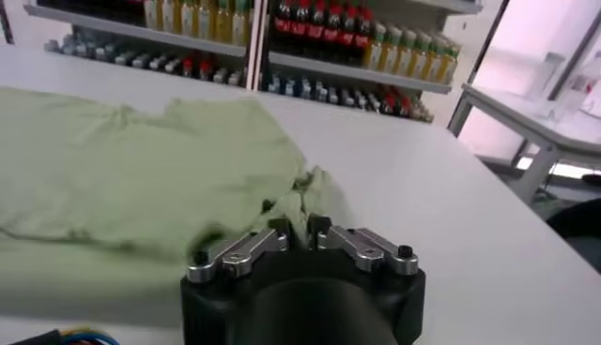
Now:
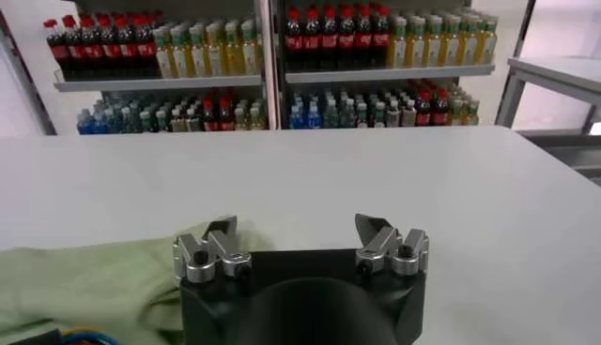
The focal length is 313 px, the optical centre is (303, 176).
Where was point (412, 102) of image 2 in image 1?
[378, 104]
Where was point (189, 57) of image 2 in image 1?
[177, 13]
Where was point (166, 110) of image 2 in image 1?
[144, 60]
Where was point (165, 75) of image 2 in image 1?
[150, 25]
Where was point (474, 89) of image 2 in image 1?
[432, 105]
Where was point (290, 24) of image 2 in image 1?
[282, 7]
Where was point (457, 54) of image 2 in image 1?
[423, 70]
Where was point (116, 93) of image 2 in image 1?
[91, 32]
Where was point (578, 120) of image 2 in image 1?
[510, 152]
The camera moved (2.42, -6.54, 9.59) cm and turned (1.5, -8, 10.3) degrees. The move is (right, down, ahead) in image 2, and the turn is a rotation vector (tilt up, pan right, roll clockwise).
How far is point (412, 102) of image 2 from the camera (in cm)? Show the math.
Match in image 1: (378, 104)
Lens distortion: small
With the camera's turn undone = (378, 104) rotated by (-1.5, 8, -10.3) degrees = (411, 93)
Shift in y = 93 − 102 = -9 px, too small to triangulate
Depth by eye ≈ 138.2 cm
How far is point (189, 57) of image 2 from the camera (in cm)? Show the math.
Match in image 1: (177, 13)
Lens distortion: small
With the camera's turn undone = (177, 13) rotated by (-1.5, 8, -10.3) degrees = (202, 51)
Shift in x = 202 − 189 = 13 px
Pixels from centre = 202 − 303 = -101 px
Depth = (focal length × move right − pixels from centre × move ahead) ÷ shift = (313 × 2.42 − (-101) × 9.59) ÷ 13 = (757.46 − (-968.59)) ÷ 13 = 1726.05 ÷ 13 = 132.8 cm
